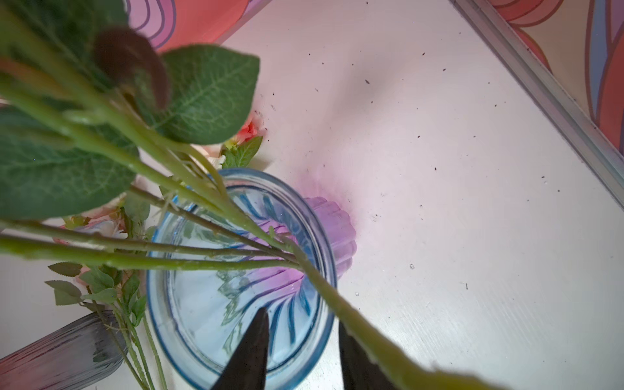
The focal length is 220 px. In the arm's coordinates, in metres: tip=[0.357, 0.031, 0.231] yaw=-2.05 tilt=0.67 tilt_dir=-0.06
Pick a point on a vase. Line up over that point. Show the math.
Vase: pixel (204, 305)
Where the gripper would land: (299, 314)
Offset right in the image: about -0.061 m
Offset up in the image: about -0.005 m, after correcting for the viewing angle (in raw pixels, the point is above the landing spot)
Image right, in the arm's axes = (cos(yaw), sin(yaw)) = (cos(-2.05), sin(-2.05)) = (-0.461, -0.887)
Image up, in the arm's axes = (-sin(yaw), cos(yaw)) = (0.887, -0.461)
Move = offset right * image right + offset up * image up = -0.061 * (-0.461, -0.887) + (-0.005) * (0.887, -0.461) = (0.024, 0.056) m
New position = tip + move = (0.357, 0.031) + (0.024, 0.056) = (0.381, 0.087) m
Length of the move = sqrt(0.024^2 + 0.056^2) = 0.061 m
Lined up to begin with (within 0.02 m)? 0.061 >= 0.02, so no
